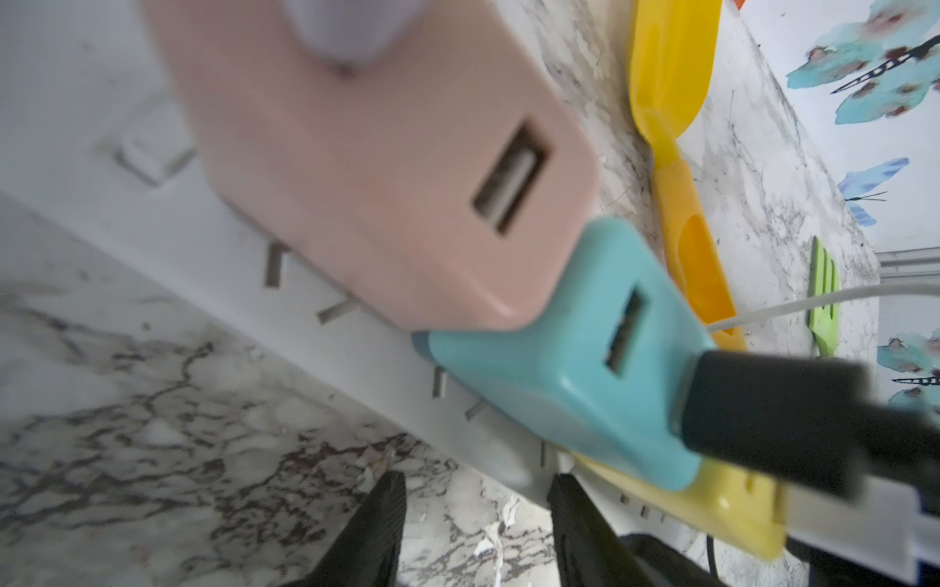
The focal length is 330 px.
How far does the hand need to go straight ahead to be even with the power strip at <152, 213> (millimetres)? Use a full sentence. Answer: The approach-axis offset between the TCP and the power strip at <152, 213> is 10 millimetres.
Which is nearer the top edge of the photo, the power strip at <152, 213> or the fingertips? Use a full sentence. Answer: The power strip at <152, 213> is closer to the top edge than the fingertips.
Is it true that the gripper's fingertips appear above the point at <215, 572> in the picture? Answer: Yes.
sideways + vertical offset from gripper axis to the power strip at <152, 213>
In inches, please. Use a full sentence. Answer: To center the power strip at <152, 213> on the tool axis, the gripper moves 2.8 inches left and 2.8 inches up.
